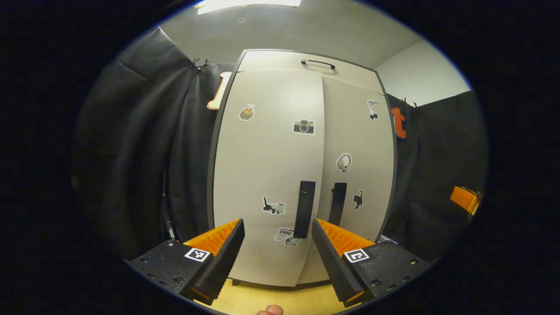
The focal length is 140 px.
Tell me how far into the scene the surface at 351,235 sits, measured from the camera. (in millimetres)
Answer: 96 mm.
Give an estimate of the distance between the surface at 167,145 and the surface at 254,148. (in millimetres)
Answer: 527 mm.
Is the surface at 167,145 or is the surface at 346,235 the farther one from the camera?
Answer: The surface at 167,145.
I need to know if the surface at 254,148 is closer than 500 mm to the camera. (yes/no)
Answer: Yes.
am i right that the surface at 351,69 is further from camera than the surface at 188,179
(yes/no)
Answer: No.
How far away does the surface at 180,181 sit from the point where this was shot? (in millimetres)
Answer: 560 mm.
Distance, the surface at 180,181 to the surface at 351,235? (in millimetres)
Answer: 724 mm.
